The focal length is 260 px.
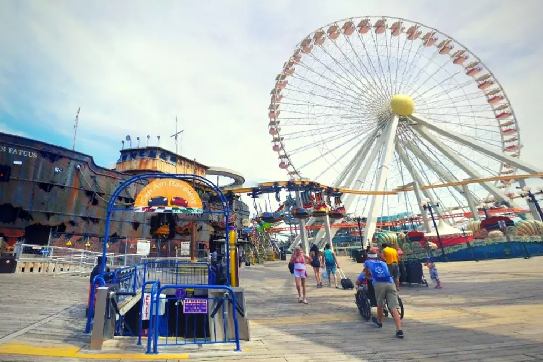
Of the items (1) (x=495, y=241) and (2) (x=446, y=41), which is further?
(2) (x=446, y=41)

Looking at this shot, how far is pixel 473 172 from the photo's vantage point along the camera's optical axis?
28047 mm

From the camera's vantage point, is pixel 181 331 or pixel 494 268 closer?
pixel 181 331

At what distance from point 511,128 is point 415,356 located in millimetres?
38889

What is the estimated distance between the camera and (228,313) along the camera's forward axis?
5137mm

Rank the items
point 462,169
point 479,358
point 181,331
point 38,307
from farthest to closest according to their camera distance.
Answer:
point 462,169 → point 181,331 → point 38,307 → point 479,358

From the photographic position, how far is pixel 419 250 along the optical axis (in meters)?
24.0

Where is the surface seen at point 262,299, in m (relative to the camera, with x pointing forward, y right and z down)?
(8.86, -0.31, 3.95)

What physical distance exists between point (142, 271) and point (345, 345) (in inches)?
523

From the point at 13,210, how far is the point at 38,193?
1.75 meters

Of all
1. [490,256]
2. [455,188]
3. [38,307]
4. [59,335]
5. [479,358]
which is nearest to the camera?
[479,358]

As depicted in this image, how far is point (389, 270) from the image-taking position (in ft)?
28.5

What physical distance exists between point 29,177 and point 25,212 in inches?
97.1

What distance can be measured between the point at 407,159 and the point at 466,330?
30.7m

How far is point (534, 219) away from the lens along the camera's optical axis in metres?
28.1

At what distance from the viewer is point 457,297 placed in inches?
318

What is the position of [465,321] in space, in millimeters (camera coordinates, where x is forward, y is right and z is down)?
(5566, 4075, 2961)

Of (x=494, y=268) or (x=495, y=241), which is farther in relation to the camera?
(x=495, y=241)

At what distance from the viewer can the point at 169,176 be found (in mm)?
7352

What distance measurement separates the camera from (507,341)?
4336 mm

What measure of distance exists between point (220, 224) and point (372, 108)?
71.4ft

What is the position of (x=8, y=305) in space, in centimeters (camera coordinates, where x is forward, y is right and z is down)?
(664, -662, 313)

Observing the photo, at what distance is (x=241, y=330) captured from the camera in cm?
477
